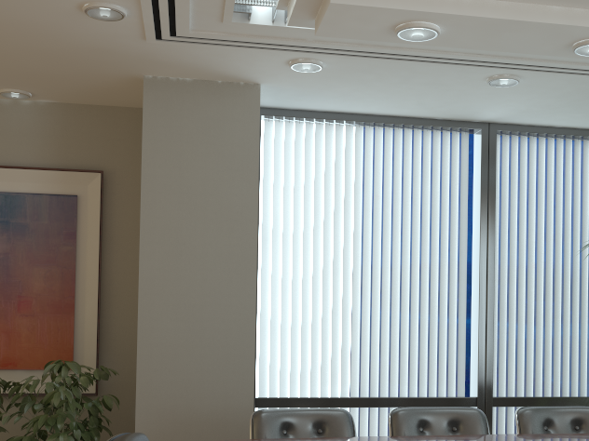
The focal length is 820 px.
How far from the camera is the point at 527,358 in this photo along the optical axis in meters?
6.70

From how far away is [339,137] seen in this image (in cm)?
669

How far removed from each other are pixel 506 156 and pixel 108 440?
436 cm

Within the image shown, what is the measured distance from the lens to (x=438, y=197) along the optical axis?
6.76 metres

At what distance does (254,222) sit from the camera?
18.9ft

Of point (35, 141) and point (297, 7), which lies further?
point (35, 141)

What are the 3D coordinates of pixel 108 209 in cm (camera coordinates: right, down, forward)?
(-145, -8, 657)

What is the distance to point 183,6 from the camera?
442 cm

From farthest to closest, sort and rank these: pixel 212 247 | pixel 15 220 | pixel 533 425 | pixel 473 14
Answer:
pixel 15 220 > pixel 212 247 > pixel 533 425 > pixel 473 14

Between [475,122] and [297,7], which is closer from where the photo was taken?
[297,7]

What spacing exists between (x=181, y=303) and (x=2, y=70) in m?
1.97

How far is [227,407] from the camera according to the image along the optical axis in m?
5.60

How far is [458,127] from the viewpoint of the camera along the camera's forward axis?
672 cm

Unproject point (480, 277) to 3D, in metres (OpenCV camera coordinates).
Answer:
(1.52, 0.47, 6.61)

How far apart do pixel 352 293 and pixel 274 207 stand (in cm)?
92

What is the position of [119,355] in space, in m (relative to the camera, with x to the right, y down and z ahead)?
(-1.36, 1.06, 6.45)

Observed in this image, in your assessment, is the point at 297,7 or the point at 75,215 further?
the point at 75,215

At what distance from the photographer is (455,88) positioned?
19.1 ft

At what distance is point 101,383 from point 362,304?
214cm

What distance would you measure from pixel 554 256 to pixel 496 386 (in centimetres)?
123

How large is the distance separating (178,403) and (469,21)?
10.4 ft

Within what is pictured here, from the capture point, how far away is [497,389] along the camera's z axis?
669 centimetres

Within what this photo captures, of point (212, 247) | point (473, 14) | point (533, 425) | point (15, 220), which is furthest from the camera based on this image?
point (15, 220)
